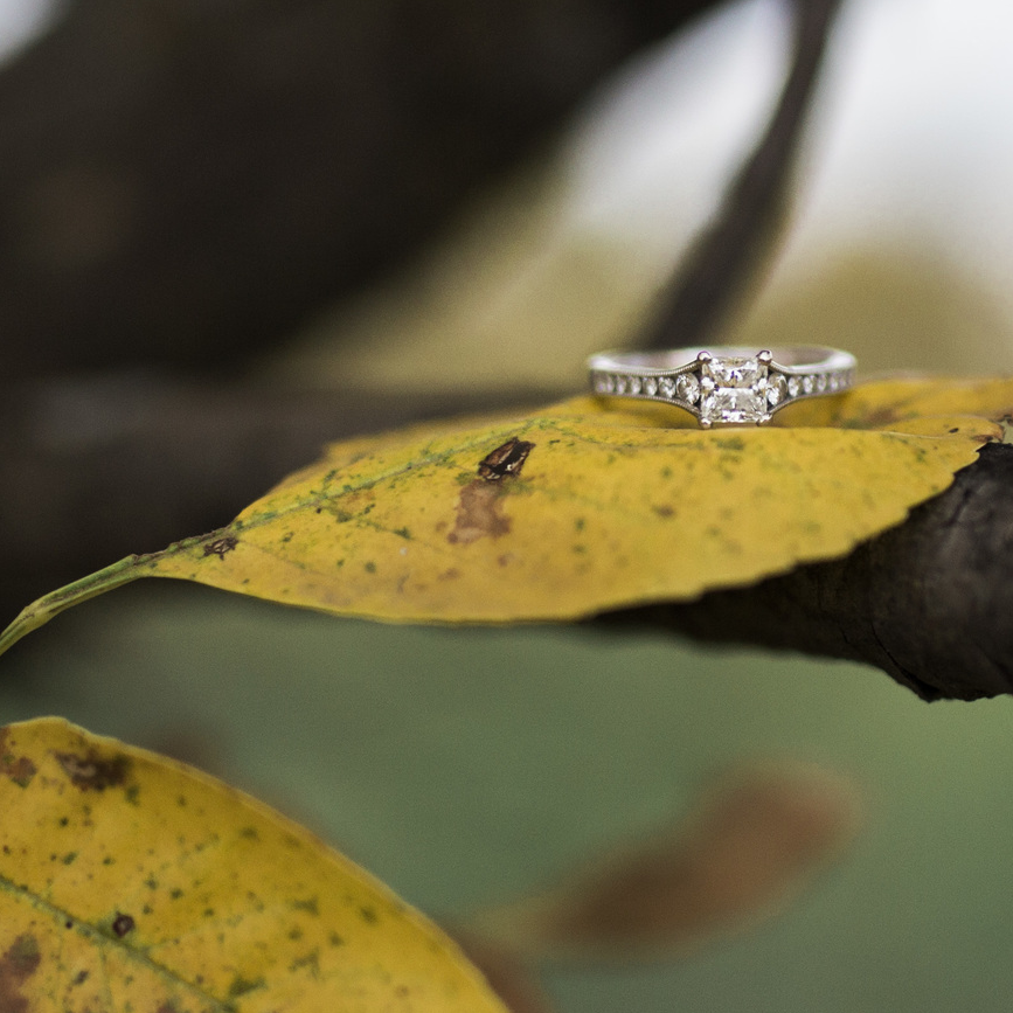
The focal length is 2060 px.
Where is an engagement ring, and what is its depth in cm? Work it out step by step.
Position in the image: (722, 377)
Opposite edges: (588, 377), (857, 369)
Size in the image = sqrt((857 - 588)^2 + (377 - 369)^2) = 269 px
True size ≈ 2.1 cm
Distance from the camera = focal length * true size / size in the image = 2060 * 2.1 / 269 = 16.1 cm
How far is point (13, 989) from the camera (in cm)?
11.0
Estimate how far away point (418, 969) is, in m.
0.11
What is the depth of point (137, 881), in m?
0.11
